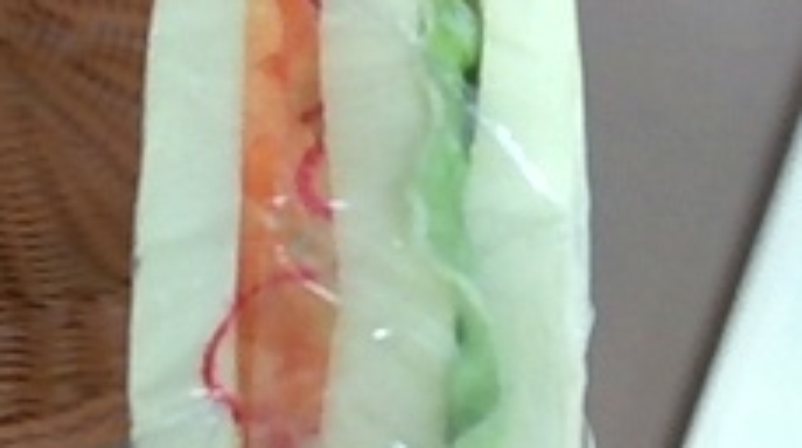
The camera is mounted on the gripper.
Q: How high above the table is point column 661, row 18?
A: Approx. 0.0 inches.
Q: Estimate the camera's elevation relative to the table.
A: Approx. 18.2 inches.
